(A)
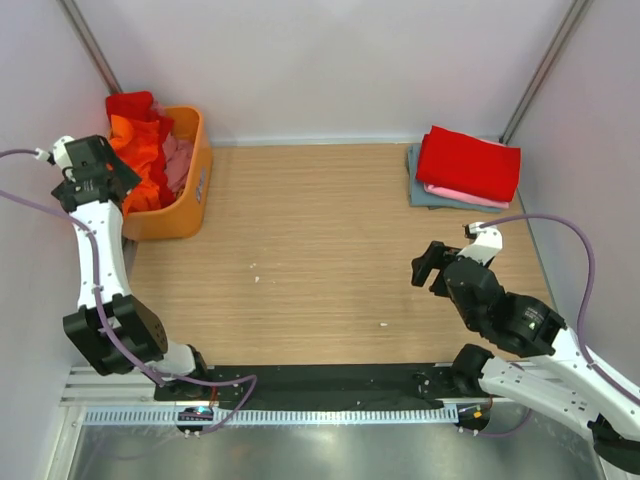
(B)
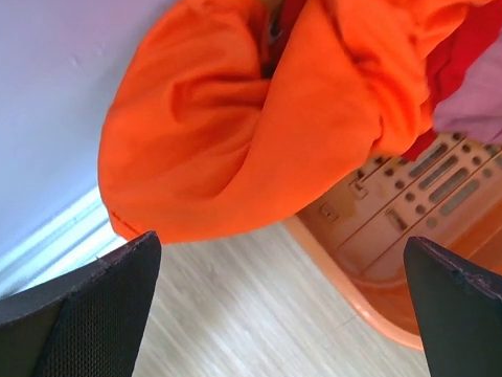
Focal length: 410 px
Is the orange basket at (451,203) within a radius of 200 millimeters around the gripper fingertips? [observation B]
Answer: no
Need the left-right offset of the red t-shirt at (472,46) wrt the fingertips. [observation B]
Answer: right 157 millimeters
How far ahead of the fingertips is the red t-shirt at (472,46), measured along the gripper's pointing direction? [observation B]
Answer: 237 millimeters
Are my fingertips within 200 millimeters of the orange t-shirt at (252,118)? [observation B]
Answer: yes
